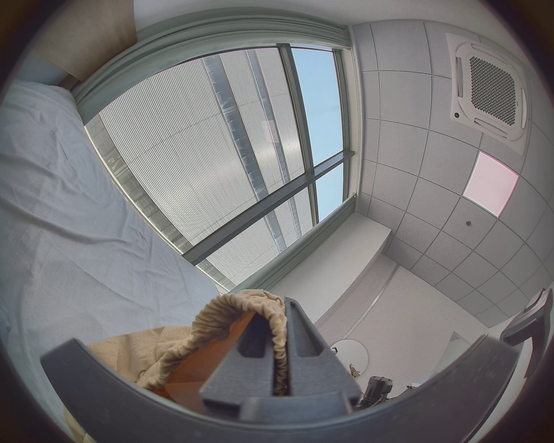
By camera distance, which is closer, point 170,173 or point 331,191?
point 170,173

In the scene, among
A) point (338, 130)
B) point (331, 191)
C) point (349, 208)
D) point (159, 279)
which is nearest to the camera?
point (159, 279)

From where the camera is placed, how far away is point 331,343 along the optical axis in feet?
6.05

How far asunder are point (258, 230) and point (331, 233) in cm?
140.8

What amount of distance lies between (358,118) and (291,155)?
1.14m

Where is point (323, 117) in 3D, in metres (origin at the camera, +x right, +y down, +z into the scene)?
(0.585, -1.294, 1.564)

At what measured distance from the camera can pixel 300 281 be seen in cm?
201.0

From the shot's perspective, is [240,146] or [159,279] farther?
[240,146]

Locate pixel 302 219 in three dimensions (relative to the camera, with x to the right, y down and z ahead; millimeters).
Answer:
(362, -35, 2037)

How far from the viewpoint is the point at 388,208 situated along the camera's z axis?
2049mm

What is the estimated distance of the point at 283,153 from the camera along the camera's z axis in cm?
145.9

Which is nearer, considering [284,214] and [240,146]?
[240,146]

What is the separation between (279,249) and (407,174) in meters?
2.03

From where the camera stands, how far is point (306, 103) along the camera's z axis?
134.3 cm

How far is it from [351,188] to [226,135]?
223.3cm

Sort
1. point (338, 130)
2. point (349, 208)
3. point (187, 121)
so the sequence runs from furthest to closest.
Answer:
point (349, 208) > point (338, 130) > point (187, 121)

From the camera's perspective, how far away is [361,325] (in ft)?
6.30

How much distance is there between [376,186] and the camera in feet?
6.66

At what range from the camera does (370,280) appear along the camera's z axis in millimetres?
2386

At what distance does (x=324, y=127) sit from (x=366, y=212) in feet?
5.55

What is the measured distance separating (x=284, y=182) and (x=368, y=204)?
167.6cm

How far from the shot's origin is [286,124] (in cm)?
131.7

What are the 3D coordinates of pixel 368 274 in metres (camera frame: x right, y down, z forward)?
(1.731, 0.995, 2.461)
